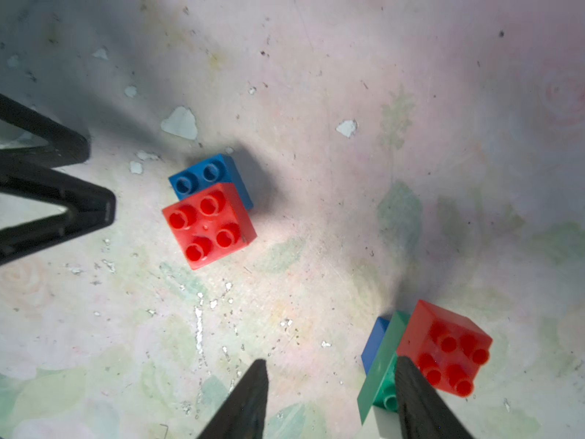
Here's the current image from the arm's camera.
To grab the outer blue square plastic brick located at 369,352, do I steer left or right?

Right for the outer blue square plastic brick located at 369,352.

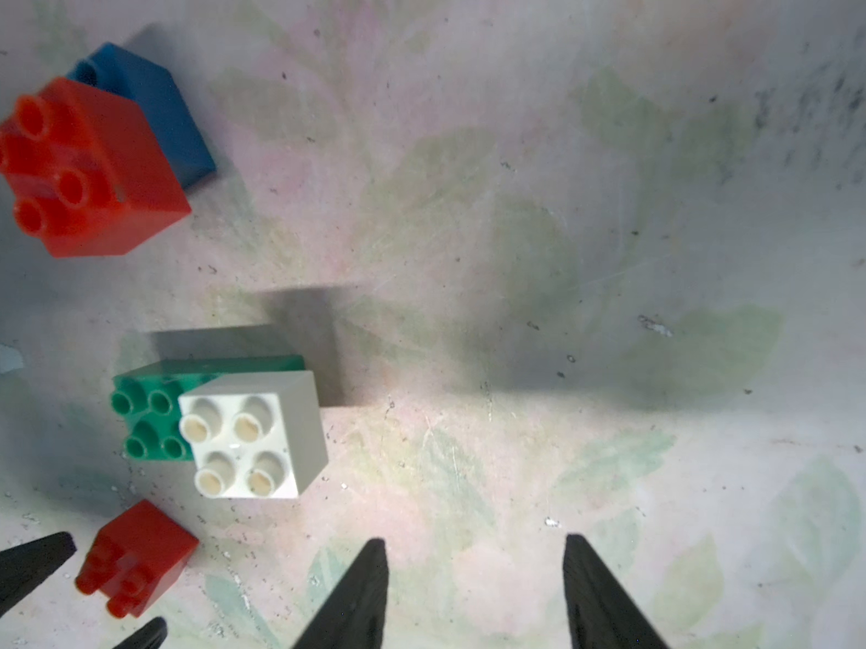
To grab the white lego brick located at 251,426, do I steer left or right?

Left for the white lego brick located at 251,426.

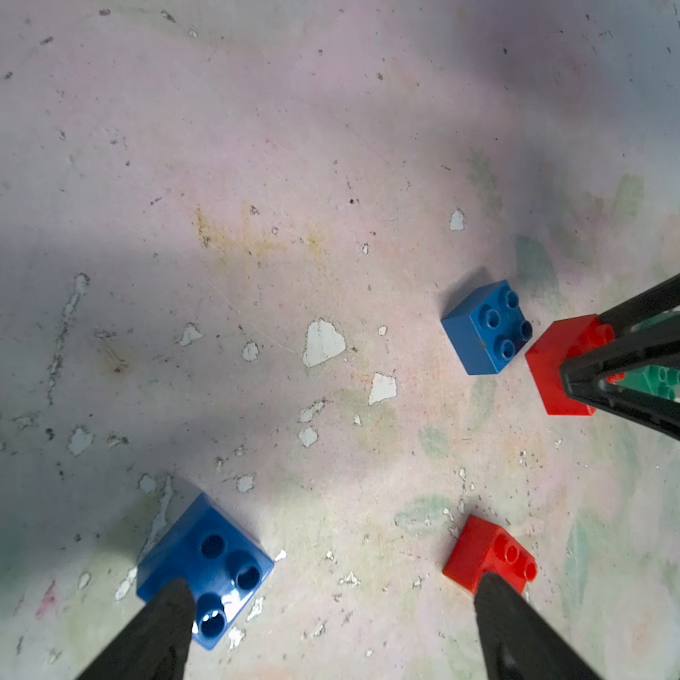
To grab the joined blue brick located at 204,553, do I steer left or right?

Left for the joined blue brick located at 204,553.

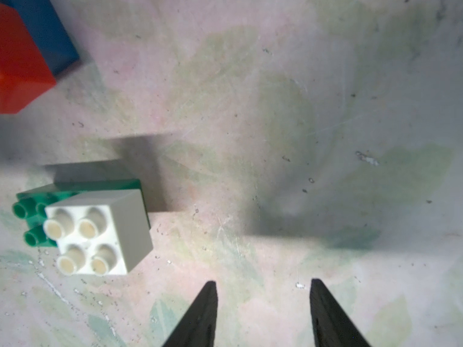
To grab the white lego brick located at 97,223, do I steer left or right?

Left for the white lego brick located at 97,223.

